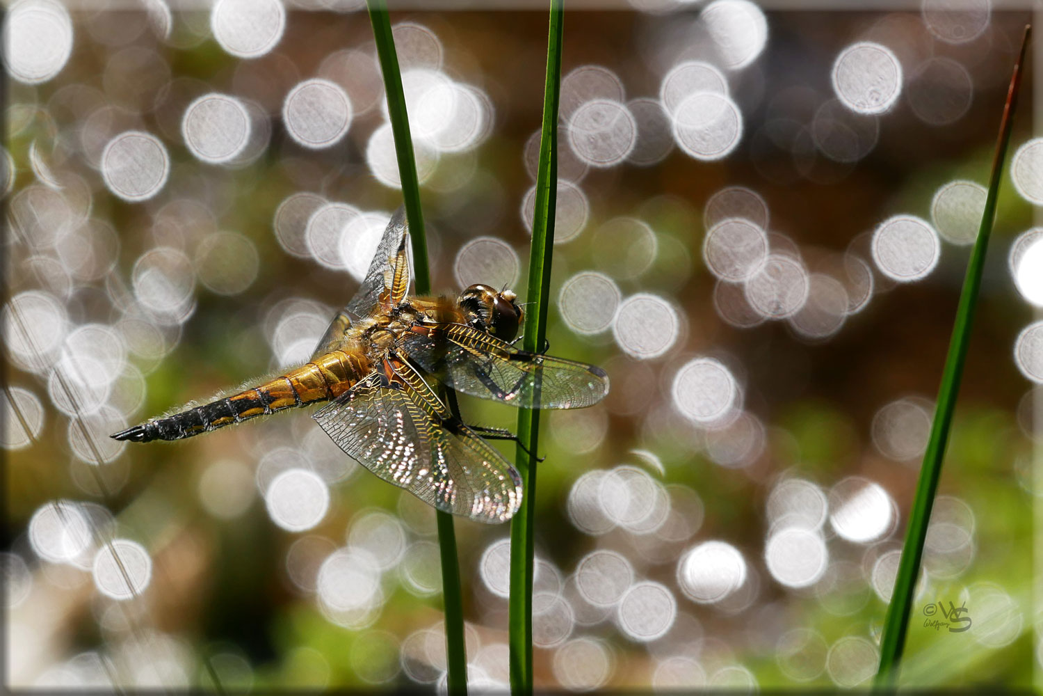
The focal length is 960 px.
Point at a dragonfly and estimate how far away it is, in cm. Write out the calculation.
Pixel: (404, 378)
Opposite edges: (116, 433), (608, 383)
Size in pixels = sqrt((608 - 116)**2 + (433 - 383)**2) = 495 px
True size ~ 5.3 cm
Distance = focal length * true size / size in pixels = 960 * 5.3 / 495 = 10.3 cm
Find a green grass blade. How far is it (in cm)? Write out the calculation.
Pixel: (943, 412)
Opposite edges: (880, 689), (1026, 26)
Size in pixels = sqrt((1026 - 880)**2 + (689 - 26)**2) = 679 px
True size ~ 5.7 cm
Distance = focal length * true size / size in pixels = 960 * 5.7 / 679 = 8.1 cm
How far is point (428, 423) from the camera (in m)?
0.101
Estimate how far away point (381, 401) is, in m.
0.103
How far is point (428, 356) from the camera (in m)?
0.105
